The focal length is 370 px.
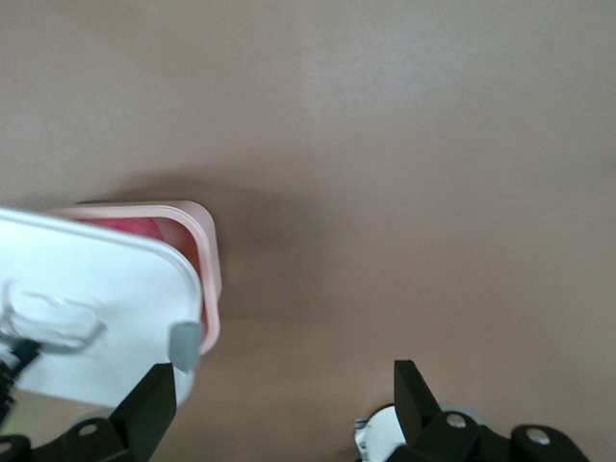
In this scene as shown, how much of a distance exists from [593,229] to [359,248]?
1.319ft

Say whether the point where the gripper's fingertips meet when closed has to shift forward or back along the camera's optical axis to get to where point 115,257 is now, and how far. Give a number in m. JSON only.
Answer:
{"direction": "forward", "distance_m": 0.222}

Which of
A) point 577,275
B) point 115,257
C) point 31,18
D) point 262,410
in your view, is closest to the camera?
point 115,257

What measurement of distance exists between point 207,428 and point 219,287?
354mm

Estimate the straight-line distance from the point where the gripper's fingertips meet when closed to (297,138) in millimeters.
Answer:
478

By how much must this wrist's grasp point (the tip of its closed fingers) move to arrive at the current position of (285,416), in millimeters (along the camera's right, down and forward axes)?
(-41, 323, 607)

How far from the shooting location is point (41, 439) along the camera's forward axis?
0.803m

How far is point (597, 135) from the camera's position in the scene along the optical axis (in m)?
0.585

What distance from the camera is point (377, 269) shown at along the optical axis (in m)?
0.663

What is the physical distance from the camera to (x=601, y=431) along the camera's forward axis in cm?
76.9

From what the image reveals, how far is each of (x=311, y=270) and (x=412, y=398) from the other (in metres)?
0.546

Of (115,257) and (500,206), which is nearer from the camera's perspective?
(115,257)

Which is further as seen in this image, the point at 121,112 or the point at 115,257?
the point at 121,112

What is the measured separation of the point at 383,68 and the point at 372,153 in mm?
127

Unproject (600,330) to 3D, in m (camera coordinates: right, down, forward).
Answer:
(0.546, 0.185, 0.695)

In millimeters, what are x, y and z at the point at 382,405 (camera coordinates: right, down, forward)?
(148, 354, 757)

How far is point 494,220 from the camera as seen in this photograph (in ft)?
2.070

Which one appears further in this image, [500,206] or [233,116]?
[500,206]

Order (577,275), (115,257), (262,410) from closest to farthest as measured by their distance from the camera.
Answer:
(115,257) < (577,275) < (262,410)

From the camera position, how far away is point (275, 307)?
691mm

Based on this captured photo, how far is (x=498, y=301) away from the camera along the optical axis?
2.229ft

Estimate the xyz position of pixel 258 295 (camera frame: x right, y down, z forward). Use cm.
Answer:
(-9.5, 11.4, 68.2)

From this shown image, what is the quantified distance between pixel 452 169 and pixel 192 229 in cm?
41.5

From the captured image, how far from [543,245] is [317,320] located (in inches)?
16.60

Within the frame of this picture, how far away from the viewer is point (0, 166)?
612mm

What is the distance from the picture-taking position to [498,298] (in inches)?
26.66

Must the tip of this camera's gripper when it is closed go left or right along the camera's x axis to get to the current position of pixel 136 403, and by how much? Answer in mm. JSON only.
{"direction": "left", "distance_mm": 46}
